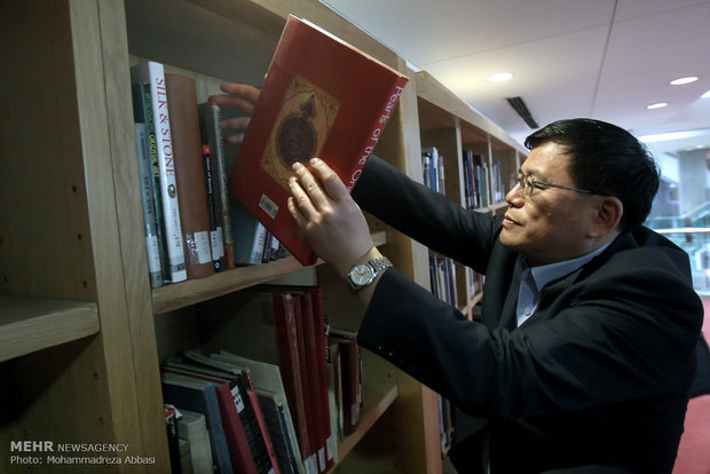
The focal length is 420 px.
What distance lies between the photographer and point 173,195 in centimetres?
57

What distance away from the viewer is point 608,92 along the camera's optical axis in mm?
3338

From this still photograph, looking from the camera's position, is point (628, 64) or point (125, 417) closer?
point (125, 417)

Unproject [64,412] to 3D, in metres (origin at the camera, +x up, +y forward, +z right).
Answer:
(-0.22, 0.52, -0.36)

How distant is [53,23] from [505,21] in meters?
1.78

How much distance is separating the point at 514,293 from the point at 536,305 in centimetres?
7

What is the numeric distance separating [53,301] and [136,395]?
0.15 m

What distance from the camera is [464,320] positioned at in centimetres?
73

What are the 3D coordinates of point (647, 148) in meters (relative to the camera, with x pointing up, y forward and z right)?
(0.22, 1.02, 0.71)

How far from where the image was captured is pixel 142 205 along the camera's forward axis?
54cm

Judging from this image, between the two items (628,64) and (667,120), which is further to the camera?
(667,120)

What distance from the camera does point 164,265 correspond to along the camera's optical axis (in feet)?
1.87

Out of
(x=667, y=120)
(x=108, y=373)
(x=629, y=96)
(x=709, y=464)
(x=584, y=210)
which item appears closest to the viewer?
(x=108, y=373)

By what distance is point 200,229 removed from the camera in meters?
0.61

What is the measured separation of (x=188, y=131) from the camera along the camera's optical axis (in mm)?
598

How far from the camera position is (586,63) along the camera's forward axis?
2504mm

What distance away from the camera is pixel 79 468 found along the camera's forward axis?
1.72ft

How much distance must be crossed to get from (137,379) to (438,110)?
1.31 m

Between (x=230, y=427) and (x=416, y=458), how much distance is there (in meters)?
0.77

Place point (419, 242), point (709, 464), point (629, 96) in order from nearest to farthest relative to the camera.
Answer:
point (419, 242) < point (709, 464) < point (629, 96)

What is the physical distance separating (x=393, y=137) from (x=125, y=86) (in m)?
0.78

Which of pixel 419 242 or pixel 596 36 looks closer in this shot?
pixel 419 242

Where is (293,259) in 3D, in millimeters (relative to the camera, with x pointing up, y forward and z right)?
(-43, 795, -117)
